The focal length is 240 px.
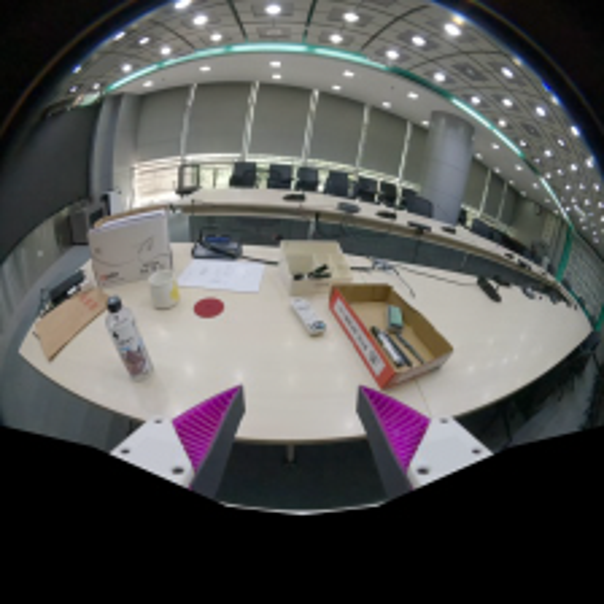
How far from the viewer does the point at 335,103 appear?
13.108 ft

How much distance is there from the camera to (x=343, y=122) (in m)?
4.339

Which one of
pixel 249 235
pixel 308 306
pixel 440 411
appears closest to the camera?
pixel 440 411

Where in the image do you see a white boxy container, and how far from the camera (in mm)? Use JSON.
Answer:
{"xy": [133, 252], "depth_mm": 628}

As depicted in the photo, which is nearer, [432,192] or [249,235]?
[249,235]

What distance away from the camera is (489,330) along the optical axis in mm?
745

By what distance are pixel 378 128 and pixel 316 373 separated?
6.356 meters

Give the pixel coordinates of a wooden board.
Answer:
[66,324]

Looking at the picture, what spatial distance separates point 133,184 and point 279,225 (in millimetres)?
4464

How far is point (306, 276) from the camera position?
2.381 feet

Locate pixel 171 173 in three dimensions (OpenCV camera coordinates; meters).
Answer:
(-2.953, -2.830, 4.062)

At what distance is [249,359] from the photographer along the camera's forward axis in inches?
20.10

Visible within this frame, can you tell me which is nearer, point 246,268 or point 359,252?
point 246,268

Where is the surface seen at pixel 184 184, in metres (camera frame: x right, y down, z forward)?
(-2.562, -2.502, 4.156)

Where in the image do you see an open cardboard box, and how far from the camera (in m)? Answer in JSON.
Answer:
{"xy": [397, 335], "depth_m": 0.644}

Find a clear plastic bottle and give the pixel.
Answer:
[128, 343]

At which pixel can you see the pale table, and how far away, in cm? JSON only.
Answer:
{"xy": [270, 351], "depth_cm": 54.1}

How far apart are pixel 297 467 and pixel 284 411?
974 mm

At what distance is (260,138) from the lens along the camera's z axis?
421.8cm

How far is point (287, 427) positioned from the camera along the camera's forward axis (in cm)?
38.8

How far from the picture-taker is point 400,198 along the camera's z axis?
224.67 inches

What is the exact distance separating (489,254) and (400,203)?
398.1 centimetres
